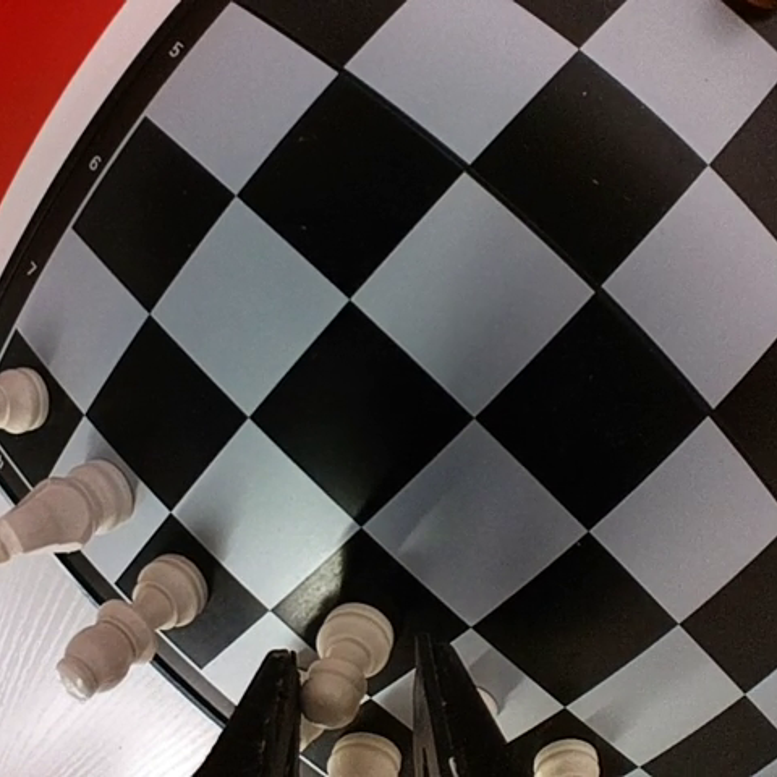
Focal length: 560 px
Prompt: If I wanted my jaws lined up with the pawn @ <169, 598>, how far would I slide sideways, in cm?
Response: 4.1 cm left

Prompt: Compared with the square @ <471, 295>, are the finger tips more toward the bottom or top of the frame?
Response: bottom

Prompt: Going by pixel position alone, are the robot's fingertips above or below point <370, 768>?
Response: above

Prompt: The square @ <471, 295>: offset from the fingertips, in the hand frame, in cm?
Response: 2.1 cm right, then 6.0 cm up, then 3.3 cm forward

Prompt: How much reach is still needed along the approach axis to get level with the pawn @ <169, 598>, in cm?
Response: 1.9 cm

